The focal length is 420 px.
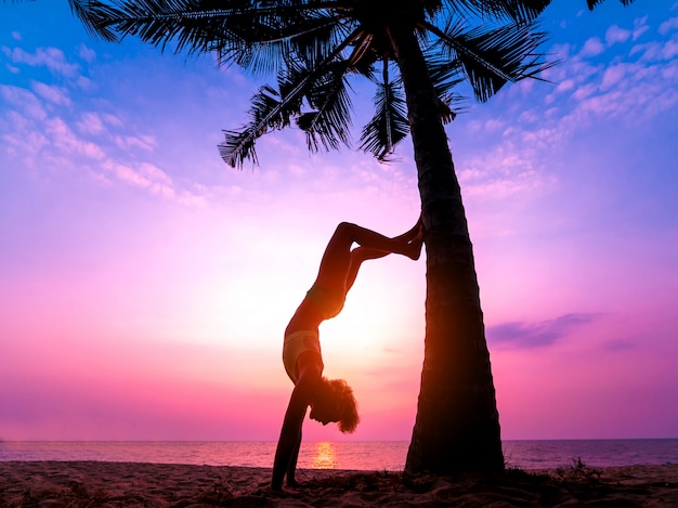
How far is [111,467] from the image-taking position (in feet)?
25.1

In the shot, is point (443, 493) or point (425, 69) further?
point (425, 69)

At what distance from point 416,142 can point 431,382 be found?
111 inches

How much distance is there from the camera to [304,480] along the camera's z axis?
4.75 metres

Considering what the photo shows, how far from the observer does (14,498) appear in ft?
12.8

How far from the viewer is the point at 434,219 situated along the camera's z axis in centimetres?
462

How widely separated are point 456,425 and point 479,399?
0.31 meters

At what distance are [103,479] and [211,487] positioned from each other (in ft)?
6.68

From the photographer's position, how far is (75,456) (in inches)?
1040

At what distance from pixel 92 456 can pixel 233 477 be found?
1026 inches

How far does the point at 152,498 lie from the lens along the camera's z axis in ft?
13.1

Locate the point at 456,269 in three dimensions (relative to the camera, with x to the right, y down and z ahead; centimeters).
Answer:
(119, 15, 432)

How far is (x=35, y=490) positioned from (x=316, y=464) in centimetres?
2390

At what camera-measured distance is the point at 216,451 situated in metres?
46.4

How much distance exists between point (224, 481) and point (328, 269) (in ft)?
10.2

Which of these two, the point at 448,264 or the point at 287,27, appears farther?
the point at 287,27

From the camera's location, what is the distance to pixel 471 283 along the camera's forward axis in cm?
432

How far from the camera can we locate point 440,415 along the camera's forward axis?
151 inches

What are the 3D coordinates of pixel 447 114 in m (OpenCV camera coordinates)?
(2.28, -2.92, 8.88)

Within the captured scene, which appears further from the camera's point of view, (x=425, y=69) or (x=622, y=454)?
(x=622, y=454)

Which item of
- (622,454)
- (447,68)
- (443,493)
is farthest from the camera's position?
(622,454)

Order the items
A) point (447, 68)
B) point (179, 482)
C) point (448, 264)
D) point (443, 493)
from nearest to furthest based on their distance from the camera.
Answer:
point (443, 493) < point (448, 264) < point (179, 482) < point (447, 68)

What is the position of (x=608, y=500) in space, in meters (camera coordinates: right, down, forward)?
(1.62, 1.49, 2.56)
